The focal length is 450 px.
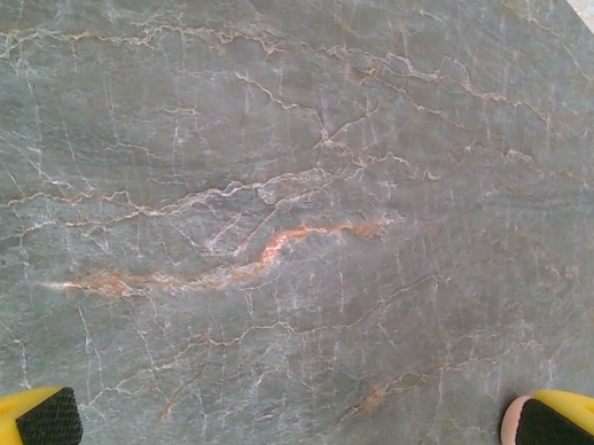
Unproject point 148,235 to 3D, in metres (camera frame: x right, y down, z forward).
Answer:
(-0.061, 0.006, 0.186)

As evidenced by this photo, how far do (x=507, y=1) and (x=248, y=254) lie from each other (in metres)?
0.278

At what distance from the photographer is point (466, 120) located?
0.308m

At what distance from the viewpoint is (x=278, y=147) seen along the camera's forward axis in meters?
0.223

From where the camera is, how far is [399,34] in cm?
27.1

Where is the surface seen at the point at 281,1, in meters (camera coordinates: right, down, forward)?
(-0.008, -0.107, 0.224)

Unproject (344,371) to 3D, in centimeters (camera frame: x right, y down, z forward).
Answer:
(2.6, 8.2, 24.6)

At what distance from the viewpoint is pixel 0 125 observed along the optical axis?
6.18 inches

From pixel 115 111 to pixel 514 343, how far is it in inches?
12.71

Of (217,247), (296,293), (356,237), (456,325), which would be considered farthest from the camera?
(456,325)

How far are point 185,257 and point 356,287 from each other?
0.101 metres

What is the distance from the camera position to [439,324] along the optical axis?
0.961 ft

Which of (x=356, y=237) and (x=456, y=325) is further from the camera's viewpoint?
(x=456, y=325)

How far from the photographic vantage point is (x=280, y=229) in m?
0.223

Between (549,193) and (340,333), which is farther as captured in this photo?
(549,193)

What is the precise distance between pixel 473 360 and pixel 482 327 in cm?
2.5

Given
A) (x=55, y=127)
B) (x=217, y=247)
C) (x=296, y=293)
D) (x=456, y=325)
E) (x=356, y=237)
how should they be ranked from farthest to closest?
(x=456, y=325) > (x=356, y=237) > (x=296, y=293) > (x=217, y=247) > (x=55, y=127)

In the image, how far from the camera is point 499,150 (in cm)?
33.1

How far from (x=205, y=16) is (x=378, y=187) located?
12.7cm

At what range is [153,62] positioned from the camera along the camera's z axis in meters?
0.188

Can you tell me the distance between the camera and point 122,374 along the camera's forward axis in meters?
0.179

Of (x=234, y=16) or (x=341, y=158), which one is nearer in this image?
(x=234, y=16)

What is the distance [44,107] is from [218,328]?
0.114m
